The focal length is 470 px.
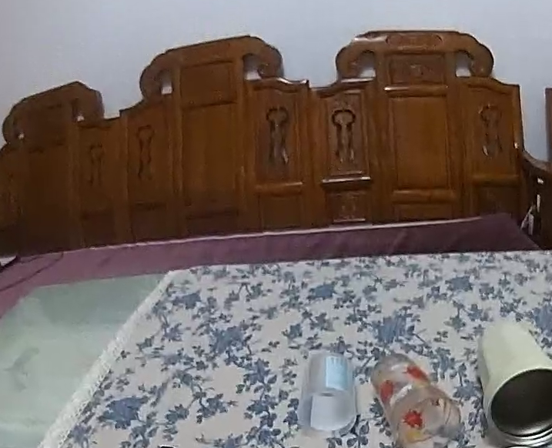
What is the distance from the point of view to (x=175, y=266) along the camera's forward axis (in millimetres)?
1347

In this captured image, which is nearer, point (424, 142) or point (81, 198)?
point (424, 142)

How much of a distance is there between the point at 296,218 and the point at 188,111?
21.70 inches

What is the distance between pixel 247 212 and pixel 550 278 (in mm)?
1059

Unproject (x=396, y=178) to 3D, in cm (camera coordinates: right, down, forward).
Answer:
(38.5, -15.5, 150.8)

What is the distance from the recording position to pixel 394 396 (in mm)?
407

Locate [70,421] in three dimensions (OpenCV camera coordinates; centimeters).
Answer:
(-26.9, 22.6, 51.7)

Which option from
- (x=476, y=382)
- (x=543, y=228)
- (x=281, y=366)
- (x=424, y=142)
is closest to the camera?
(x=476, y=382)

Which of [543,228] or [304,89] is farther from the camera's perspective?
[304,89]

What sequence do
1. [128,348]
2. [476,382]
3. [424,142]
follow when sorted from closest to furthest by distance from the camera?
[476,382]
[128,348]
[424,142]

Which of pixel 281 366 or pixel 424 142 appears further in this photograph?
pixel 424 142

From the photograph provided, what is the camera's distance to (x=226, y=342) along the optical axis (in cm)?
65.7

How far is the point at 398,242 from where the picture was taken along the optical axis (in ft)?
4.275

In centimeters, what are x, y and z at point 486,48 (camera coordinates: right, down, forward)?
(66.9, -62.5, 141.9)

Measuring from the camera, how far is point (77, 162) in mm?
1736

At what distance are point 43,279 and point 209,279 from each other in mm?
842

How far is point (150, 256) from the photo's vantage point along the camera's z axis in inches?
57.70

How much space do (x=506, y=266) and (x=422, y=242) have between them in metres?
0.477

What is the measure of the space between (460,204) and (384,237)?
0.326m

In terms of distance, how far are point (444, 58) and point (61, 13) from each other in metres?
1.493

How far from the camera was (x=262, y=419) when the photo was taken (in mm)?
484

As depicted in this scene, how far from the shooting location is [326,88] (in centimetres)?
154.8

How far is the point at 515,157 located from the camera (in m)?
1.424
